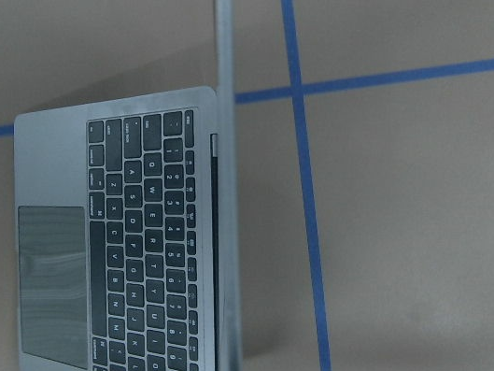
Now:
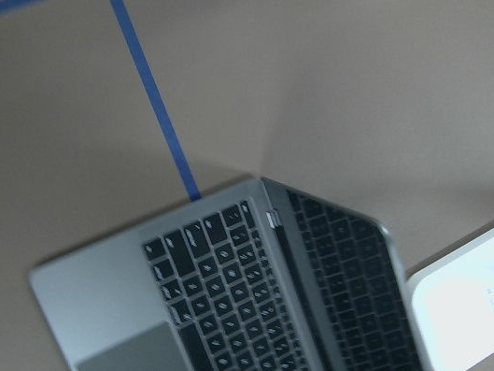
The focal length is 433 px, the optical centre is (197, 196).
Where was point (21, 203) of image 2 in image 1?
hidden
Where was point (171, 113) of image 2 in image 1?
[319, 219]
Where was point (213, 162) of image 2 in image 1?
[345, 272]
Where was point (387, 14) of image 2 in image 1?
out of view
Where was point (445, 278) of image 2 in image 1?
out of view
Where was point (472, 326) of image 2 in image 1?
out of view
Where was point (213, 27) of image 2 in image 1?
[383, 152]
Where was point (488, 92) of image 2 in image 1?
out of view
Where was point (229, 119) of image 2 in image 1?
[373, 238]
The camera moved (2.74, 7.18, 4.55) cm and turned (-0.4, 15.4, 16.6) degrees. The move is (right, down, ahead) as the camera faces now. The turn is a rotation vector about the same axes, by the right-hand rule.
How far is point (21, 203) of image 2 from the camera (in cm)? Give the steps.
In image 1: hidden, so can't triangulate
Estimated depth: about 34.8 cm
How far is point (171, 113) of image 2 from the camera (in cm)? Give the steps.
In image 1: (319, 219)
Lens distortion: small
Corrected for the turn = (319, 219) rotated by (0.4, -15.4, -16.6) degrees = (202, 197)
Shift in y = 197 - 113 = 84 px
Pixels from centre = 197 - 196 = 1 px
Depth = (focal length * move down - pixels from centre * move ahead) / shift = (433 * 7.18 - 1 * 4.55) / 84 = (3108.94 - 4.55) / 84 = 3104.39 / 84 = 37.0 cm
